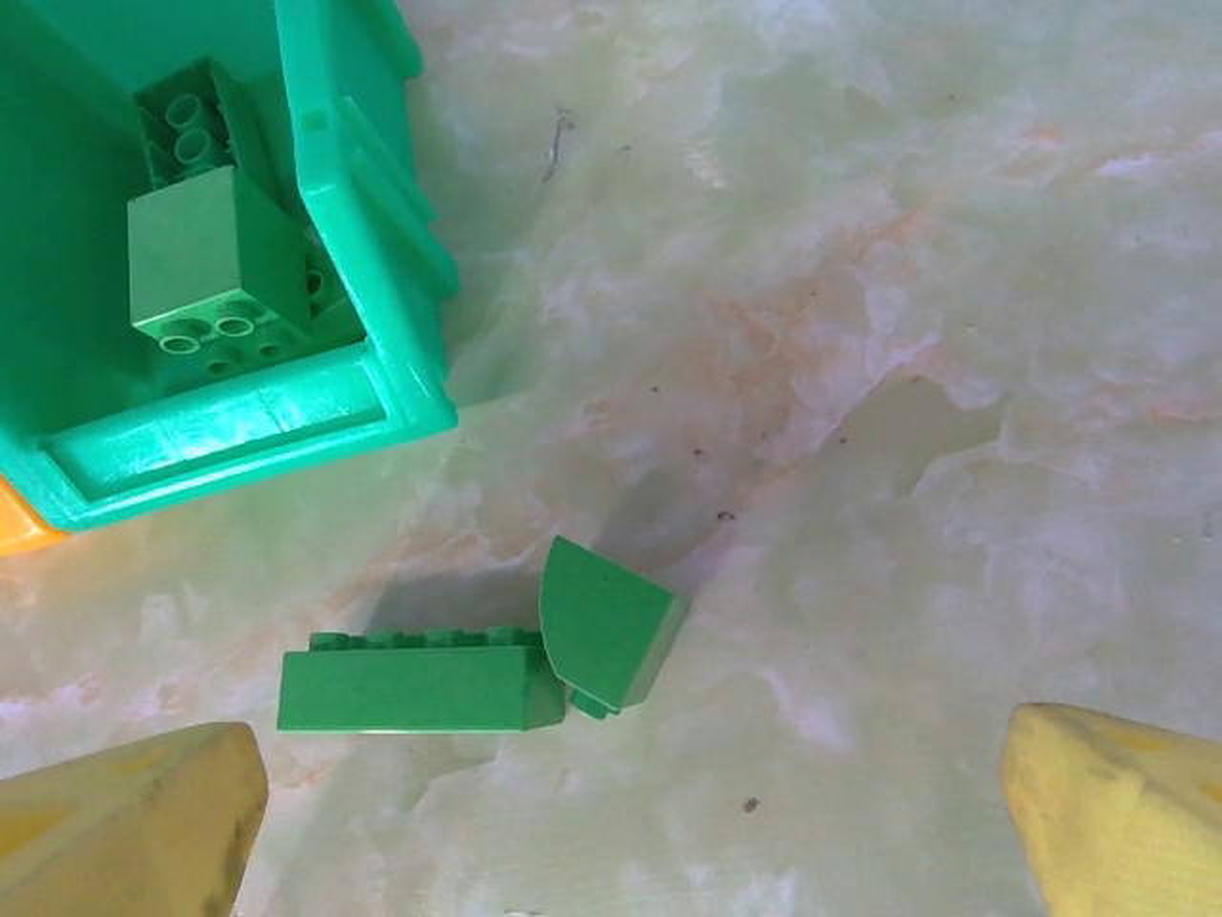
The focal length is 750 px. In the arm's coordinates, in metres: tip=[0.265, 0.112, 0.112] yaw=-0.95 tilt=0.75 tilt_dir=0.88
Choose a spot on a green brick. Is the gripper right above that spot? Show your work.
Green brick: pixel (214, 249)
Going straight down, the gripper lands at: (724, 714)
Error right in the picture ~ -0.113 m
Error up in the picture ~ 0.115 m
Picture right, in the arm's axes = (cos(yaw), sin(yaw)) = (cos(-0.95), sin(-0.95)) = (0.582, -0.813)
Picture up, in the arm's axes = (-sin(yaw), cos(yaw)) = (0.813, 0.582)
Move = error right * picture right + error up * picture up = -0.113 * (0.582, -0.813) + 0.115 * (0.813, 0.582) = (0.028, 0.159) m
Target = tip + move = (0.265, 0.112) + (0.028, 0.159) = (0.293, 0.271) m
Length of the move = sqrt(0.028**2 + 0.159**2) = 0.161 m
Lined up (within 0.02 m)? 0.161 >= 0.02, so no
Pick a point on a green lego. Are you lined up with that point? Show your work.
Green lego: pixel (608, 621)
Going straight down, the gripper lands at: (724, 714)
Error right in the picture ~ -0.021 m
Error up in the picture ~ 0.022 m
Picture right, in the arm's axes = (cos(yaw), sin(yaw)) = (cos(-0.95), sin(-0.95)) = (0.582, -0.813)
Picture up, in the arm's axes = (-sin(yaw), cos(yaw)) = (0.813, 0.582)
Move = error right * picture right + error up * picture up = -0.021 * (0.582, -0.813) + 0.022 * (0.813, 0.582) = (0.006, 0.030) m
Target = tip + move = (0.265, 0.112) + (0.006, 0.030) = (0.271, 0.142) m
Length of the move = sqrt(0.006**2 + 0.030**2) = 0.031 m
Lined up (within 0.02 m)? 0.031 >= 0.02, so no
